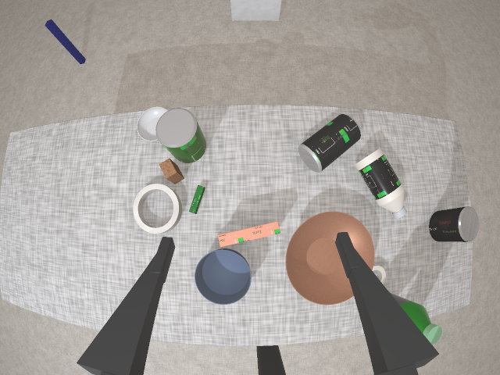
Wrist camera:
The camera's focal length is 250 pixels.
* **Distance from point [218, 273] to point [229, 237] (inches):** 4.1 inches
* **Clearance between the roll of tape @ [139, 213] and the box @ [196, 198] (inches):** 0.7 inches
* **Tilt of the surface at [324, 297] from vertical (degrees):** 39 degrees
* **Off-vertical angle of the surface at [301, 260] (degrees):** 52 degrees
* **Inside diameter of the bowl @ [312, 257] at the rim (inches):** 6.7 inches
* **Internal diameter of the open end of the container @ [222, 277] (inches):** 3.8 inches
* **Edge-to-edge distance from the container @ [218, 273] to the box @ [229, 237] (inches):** 0.2 inches
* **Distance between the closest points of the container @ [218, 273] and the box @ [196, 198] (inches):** 3.1 inches
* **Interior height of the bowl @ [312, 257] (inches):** 1.9 inches
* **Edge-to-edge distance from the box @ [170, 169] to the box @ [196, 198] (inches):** 1.4 inches
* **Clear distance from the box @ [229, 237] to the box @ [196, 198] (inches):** 2.5 inches
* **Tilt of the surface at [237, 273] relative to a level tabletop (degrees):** 0 degrees
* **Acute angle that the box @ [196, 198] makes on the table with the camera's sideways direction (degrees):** 72 degrees
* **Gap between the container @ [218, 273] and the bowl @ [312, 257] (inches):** 2.4 inches
